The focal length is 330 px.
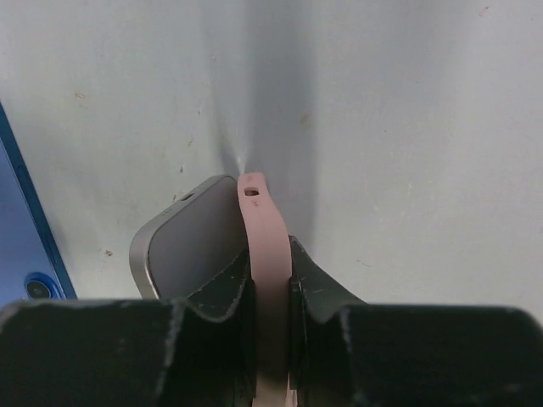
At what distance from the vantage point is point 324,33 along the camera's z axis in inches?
5.08

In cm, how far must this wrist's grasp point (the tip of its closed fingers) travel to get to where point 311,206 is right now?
2.6

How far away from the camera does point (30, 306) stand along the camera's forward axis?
0.035 metres

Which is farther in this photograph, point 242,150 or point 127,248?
point 127,248

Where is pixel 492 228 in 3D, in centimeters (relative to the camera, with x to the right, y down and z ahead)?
(10.1, 1.1, 15.3)

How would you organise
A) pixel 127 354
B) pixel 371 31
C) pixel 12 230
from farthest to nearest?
pixel 12 230 → pixel 371 31 → pixel 127 354

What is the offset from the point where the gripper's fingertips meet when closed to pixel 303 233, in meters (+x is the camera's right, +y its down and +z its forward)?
(0.015, -0.003, 0.015)

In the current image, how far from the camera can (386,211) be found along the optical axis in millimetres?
155

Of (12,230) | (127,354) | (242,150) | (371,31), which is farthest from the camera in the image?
(12,230)

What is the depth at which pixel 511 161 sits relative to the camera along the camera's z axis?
0.461 feet

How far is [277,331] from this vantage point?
9.9 centimetres

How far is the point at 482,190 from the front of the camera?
0.482 ft

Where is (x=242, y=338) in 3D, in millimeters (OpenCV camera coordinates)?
(-8, 31, 76)

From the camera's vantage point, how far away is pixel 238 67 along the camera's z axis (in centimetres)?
13.7

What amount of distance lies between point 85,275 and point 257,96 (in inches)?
5.62

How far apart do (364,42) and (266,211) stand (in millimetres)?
77

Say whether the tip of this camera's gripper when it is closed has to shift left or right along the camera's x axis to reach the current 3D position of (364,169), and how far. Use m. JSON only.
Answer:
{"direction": "right", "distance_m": 0.041}

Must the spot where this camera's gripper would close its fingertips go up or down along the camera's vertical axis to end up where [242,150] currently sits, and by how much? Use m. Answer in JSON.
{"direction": "up", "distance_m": 0.042}

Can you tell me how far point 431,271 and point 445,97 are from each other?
8.4 cm

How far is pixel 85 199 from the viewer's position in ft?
0.554

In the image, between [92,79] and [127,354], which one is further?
[92,79]

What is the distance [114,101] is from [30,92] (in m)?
0.041

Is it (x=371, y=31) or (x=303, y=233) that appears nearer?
(x=371, y=31)

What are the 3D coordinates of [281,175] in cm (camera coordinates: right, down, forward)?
(0.3, -1.4, 15.4)

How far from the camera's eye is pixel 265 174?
0.506ft

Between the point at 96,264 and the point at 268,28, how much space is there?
15.2 centimetres

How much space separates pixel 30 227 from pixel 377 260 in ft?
0.599
